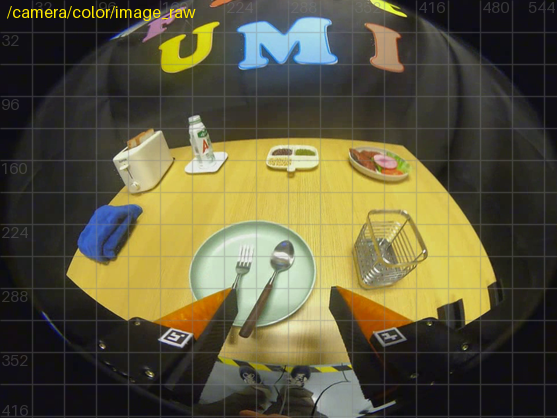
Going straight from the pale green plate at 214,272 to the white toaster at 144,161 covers 45.6 cm.
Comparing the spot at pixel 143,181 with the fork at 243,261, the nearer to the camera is the fork at 243,261.
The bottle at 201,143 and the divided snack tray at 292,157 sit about 28.3 cm from each other.
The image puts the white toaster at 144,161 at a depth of 46.2 cm.
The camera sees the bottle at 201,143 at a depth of 51.2 cm.
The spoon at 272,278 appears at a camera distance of 26.7 cm.
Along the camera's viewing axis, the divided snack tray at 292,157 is 55.3 cm out.
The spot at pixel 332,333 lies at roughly 19.5 cm from the camera.
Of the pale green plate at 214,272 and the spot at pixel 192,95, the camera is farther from the spot at pixel 192,95.
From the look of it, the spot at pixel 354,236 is 32.2 cm from the camera.
